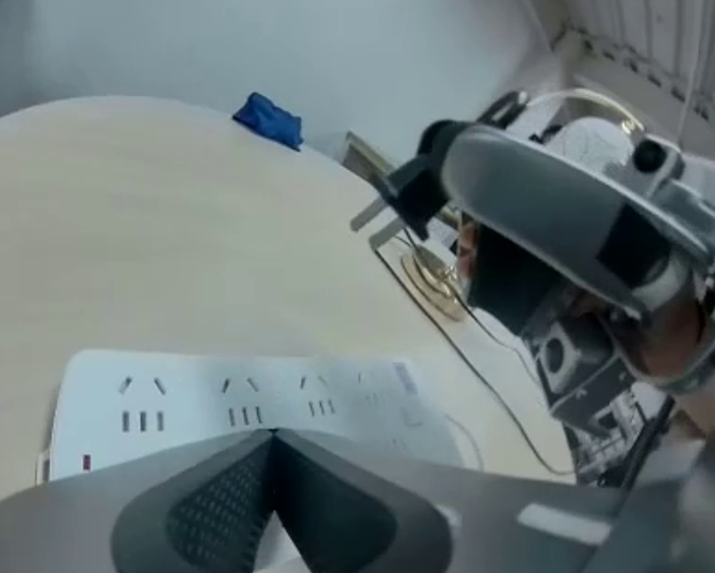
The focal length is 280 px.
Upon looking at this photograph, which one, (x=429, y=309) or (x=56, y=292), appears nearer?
(x=56, y=292)

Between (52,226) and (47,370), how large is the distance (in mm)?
106

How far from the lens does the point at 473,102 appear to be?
7.529 ft

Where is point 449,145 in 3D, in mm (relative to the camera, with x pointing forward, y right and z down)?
(78, 28, -40)

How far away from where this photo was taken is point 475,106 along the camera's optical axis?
233.7 cm

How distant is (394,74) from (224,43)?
1.17 metres

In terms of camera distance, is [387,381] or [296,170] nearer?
[387,381]

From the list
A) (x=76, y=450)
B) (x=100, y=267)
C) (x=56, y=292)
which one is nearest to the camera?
(x=76, y=450)

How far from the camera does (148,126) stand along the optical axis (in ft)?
0.90

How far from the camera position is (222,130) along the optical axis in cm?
42.0

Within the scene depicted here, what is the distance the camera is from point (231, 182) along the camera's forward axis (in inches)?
11.74

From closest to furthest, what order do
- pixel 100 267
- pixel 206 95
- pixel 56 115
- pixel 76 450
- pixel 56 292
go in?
pixel 76 450 → pixel 56 292 → pixel 100 267 → pixel 56 115 → pixel 206 95

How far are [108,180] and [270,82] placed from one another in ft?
5.46

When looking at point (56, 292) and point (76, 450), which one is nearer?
point (76, 450)

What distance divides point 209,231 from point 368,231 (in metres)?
0.29

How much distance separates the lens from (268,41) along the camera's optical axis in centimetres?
120.0

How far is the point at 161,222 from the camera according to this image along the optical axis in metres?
0.18

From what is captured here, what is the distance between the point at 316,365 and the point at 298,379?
14 millimetres

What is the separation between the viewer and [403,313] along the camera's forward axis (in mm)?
331

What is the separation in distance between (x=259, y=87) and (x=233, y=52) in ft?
0.85

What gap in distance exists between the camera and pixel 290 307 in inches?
8.29

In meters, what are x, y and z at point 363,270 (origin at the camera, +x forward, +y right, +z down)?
(0.341, 0.007, -0.019)

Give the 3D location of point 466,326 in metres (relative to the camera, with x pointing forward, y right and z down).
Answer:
(0.450, 0.175, 0.061)
